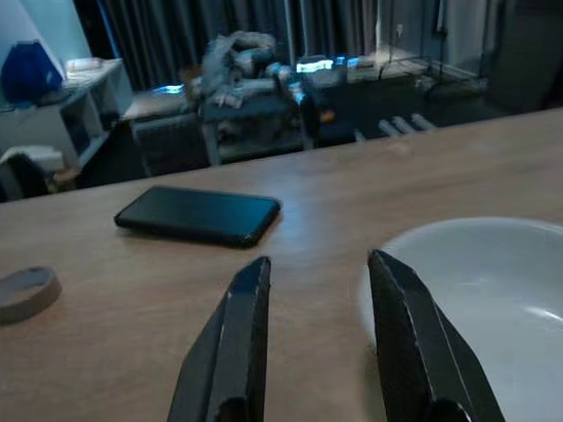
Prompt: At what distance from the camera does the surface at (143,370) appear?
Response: 25.4 cm from the camera.

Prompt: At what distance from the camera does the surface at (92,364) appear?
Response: 26.4 cm from the camera.

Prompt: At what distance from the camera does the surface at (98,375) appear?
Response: 25.6 cm from the camera.

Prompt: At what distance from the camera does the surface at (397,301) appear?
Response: 8.4 cm from the camera.

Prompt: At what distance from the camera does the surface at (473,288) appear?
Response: 25.6 cm from the camera.

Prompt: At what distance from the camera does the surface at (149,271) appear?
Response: 34.2 cm from the camera.

